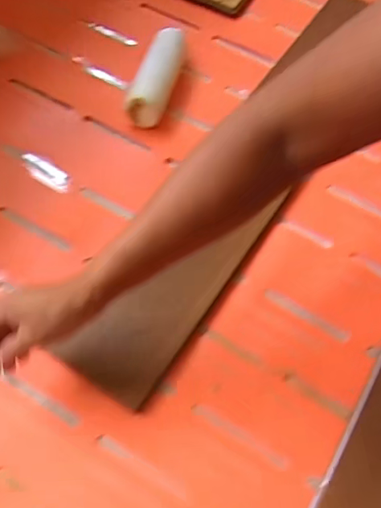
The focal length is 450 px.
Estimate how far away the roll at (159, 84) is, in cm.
78.3
